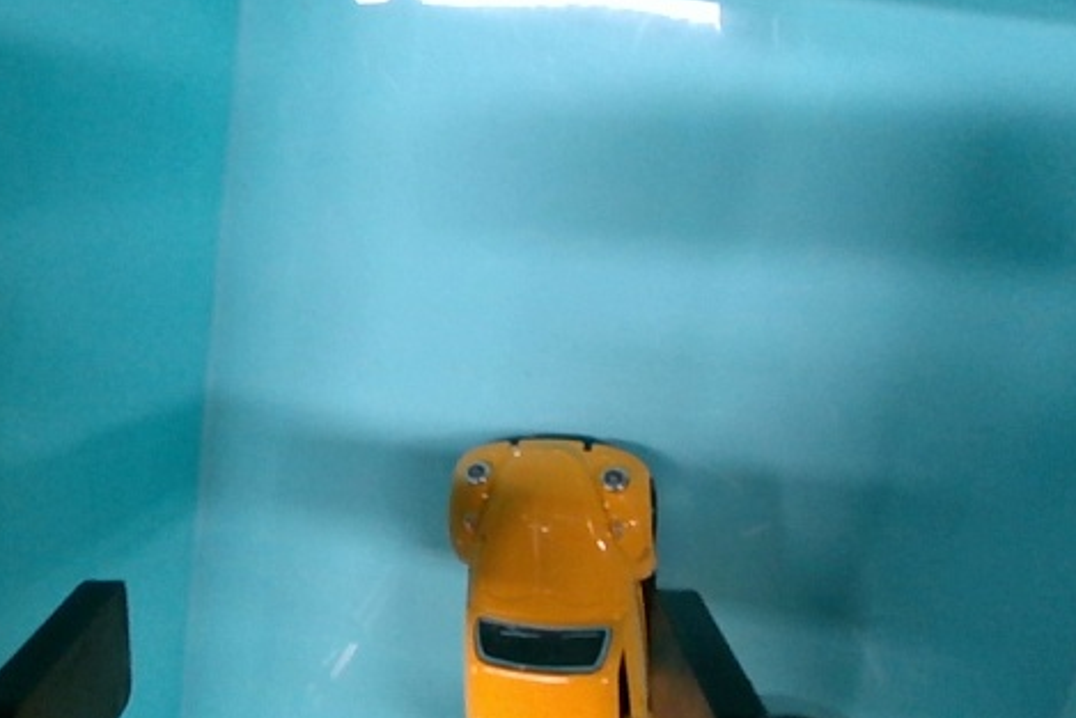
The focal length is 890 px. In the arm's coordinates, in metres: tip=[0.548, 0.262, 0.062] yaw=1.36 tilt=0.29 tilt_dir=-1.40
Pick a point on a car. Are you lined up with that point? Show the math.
Car: pixel (549, 510)
Spot straight below the gripper: (457, 531)
Offset right in the image: about 0.022 m
Offset up in the image: about 0.008 m
Image right, in the arm's axes = (cos(yaw), sin(yaw)) = (cos(1.36), sin(1.36)) = (0.209, 0.978)
Image up, in the arm's axes = (-sin(yaw), cos(yaw)) = (-0.978, 0.209)
Move = offset right * image right + offset up * image up = 0.022 * (0.209, 0.978) + 0.008 * (-0.978, 0.209) = (-0.003, 0.023) m
Goal = tip + move = (0.548, 0.262) + (-0.003, 0.023) = (0.545, 0.285) m
Length of the move = sqrt((-0.003)^2 + 0.023^2) = 0.023 m
Lined up (within 0.02 m)? 0.023 >= 0.02, so no
